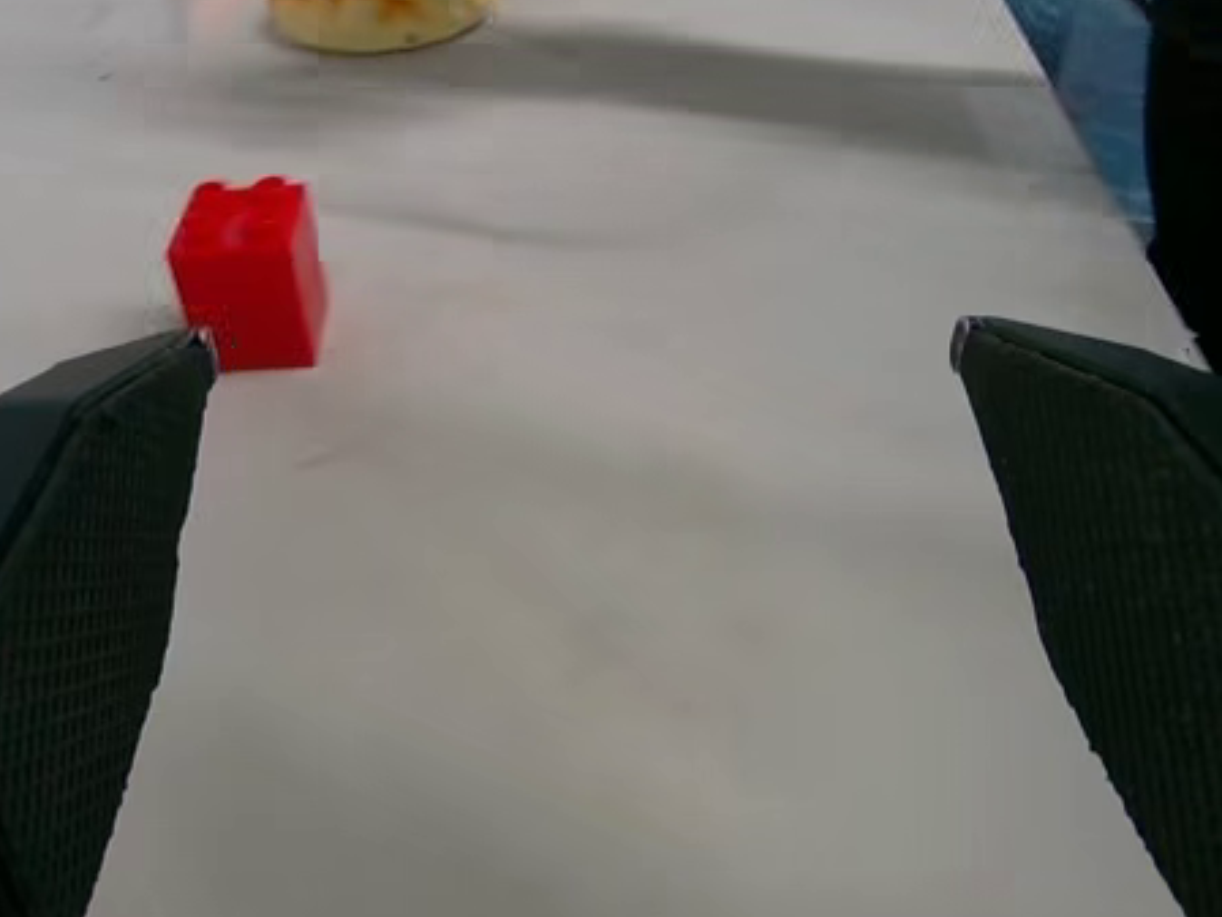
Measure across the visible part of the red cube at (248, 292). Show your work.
True span: about 4.6 cm
Endpoints: (240, 188), (255, 367)
Span in pixels = sqrt((255 - 240)^2 + (367 - 188)^2) = 180 px
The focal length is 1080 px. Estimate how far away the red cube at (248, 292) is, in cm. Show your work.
Depth = focal length * true span / span in pixels = 1080 * 4.6 / 180 = 27.6 cm
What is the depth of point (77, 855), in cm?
6.9
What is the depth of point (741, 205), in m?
0.33
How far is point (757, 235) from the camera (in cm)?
31.9
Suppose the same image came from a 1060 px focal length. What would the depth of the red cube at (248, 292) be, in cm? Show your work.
Depth = focal length * true span / span in pixels = 1060 * 4.6 / 180 = 27.1 cm
